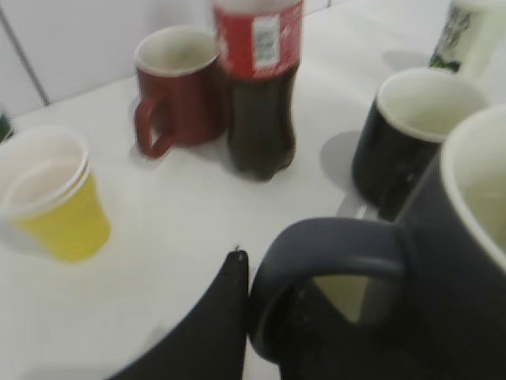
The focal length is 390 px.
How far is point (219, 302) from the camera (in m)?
0.087
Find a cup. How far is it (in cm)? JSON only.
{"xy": [179, 108], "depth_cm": 34.1}
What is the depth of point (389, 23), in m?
0.528
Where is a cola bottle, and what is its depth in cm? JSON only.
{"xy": [258, 32], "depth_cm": 23.8}
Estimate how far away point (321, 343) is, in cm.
7.2
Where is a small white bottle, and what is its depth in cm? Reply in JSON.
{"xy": [473, 32], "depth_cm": 37.0}
